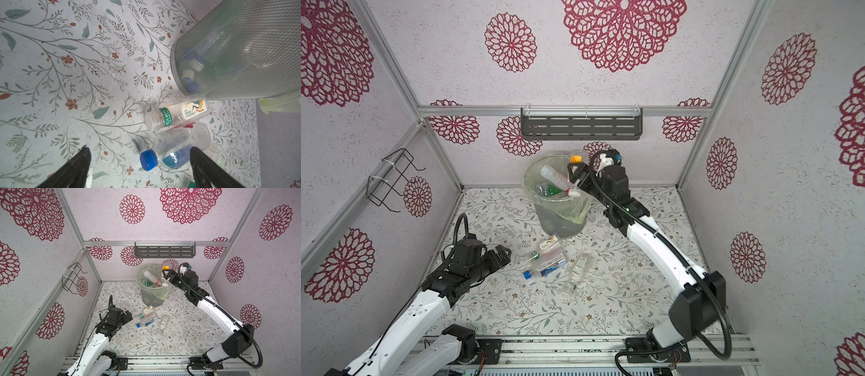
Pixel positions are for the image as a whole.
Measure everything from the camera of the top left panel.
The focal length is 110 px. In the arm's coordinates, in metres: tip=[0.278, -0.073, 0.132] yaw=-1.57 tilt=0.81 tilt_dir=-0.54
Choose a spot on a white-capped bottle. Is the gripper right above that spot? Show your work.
White-capped bottle: at (179, 112)
Going straight down, the gripper lands at: (109, 134)
Gap right in the picture ≈ 0.135 m
Gap up in the picture ≈ 0.038 m
Picture right, in the arm's axes = (cos(yaw), sin(yaw)) = (cos(-1.57), sin(-1.57)) = (0.001, -1.000)
Picture up, in the arm's axes = (-sin(yaw), cos(yaw)) = (1.000, 0.001)
Move = gap right × picture right + gap up × picture up = 0.135 × (0.001, -1.000) + 0.038 × (1.000, 0.001) = (0.038, -0.135) m
New position = tip + move = (0.278, -0.073) + (0.038, -0.135) = (0.316, -0.208) m
Distance to move = √(0.038² + (-0.135)²) = 0.140 m
Lined up (within 0.02 m)? 0.140 ≥ 0.02, so no
